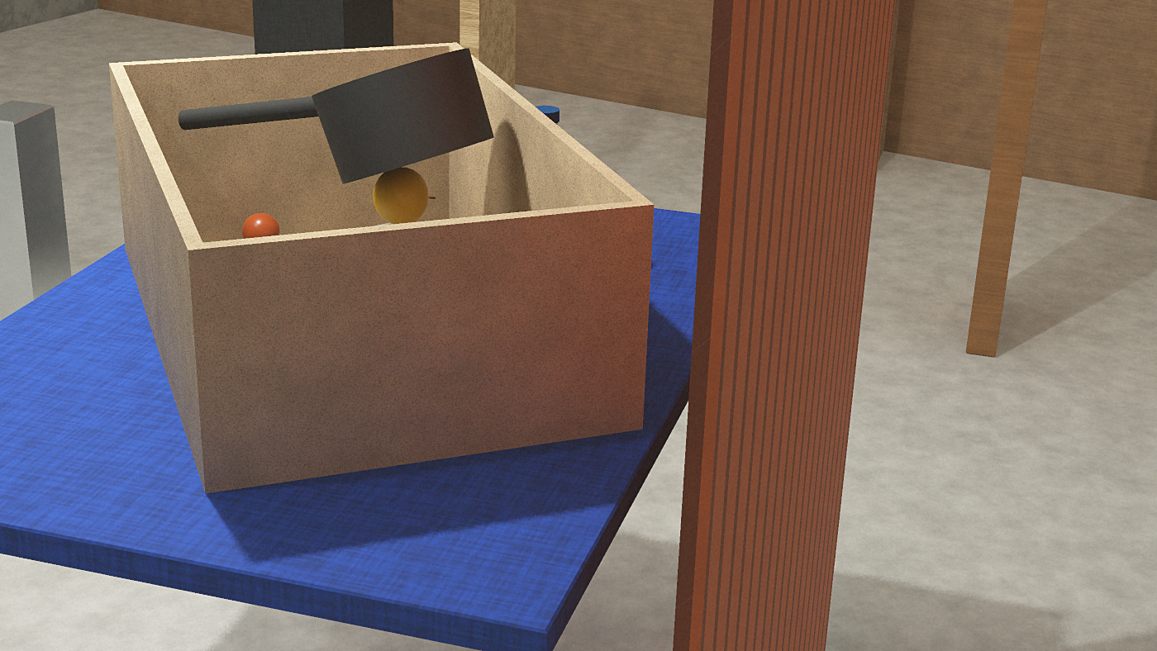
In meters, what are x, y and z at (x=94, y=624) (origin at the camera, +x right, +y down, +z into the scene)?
(-0.718, 0.445, 2.414)

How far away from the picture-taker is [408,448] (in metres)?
1.43

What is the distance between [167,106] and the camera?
5.988ft

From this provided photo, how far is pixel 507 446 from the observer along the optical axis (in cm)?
146.1

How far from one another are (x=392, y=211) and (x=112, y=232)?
237.7cm

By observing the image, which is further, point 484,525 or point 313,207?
point 313,207

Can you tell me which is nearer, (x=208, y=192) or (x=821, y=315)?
(x=821, y=315)

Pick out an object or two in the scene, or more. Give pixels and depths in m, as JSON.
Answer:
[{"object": "pot", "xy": [380, 115], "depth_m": 1.607}]

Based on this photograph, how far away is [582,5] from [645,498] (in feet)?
8.46

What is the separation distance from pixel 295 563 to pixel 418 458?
189 mm

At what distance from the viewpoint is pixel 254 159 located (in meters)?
1.88

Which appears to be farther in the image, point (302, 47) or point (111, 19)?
point (111, 19)

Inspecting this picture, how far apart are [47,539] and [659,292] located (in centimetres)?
75.1

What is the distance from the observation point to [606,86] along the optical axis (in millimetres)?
5093

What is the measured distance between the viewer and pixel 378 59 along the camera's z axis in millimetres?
1891

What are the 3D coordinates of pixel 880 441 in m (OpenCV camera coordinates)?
(0.563, 0.216, 3.032)

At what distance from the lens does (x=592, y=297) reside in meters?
1.43

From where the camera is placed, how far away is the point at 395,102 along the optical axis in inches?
63.15
